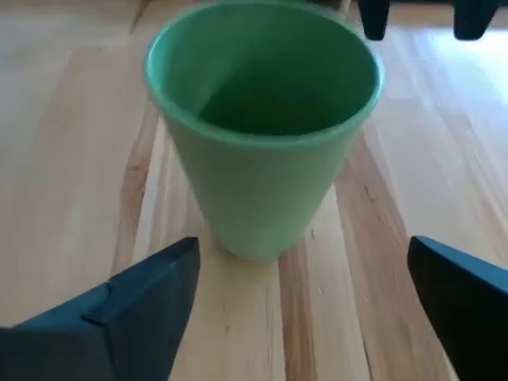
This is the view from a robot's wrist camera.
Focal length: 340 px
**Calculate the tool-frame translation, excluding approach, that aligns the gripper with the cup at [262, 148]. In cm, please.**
Go 1.5 cm to the left and 3.1 cm up.

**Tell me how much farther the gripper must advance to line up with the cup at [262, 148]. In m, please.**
0.008 m from the fingertips.

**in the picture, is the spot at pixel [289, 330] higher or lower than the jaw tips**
The spot at pixel [289, 330] is lower in the picture.

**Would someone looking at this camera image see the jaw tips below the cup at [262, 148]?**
Yes.

